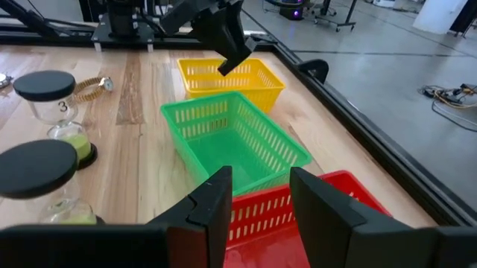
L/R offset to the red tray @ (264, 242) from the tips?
1.4 cm right
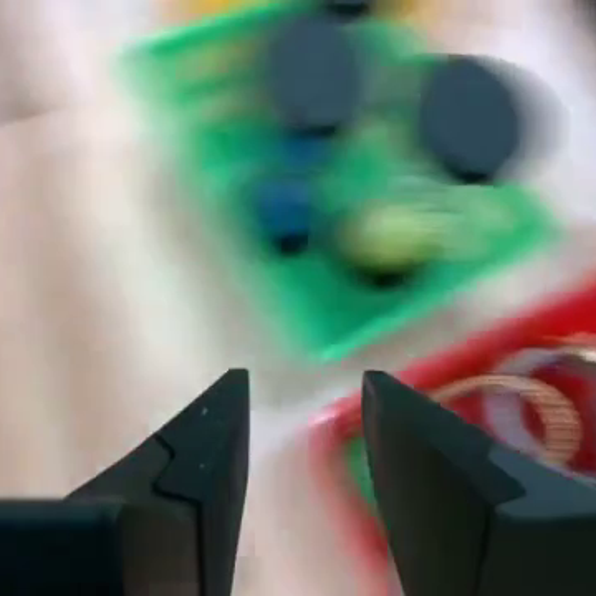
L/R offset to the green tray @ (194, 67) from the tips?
3.8 cm left
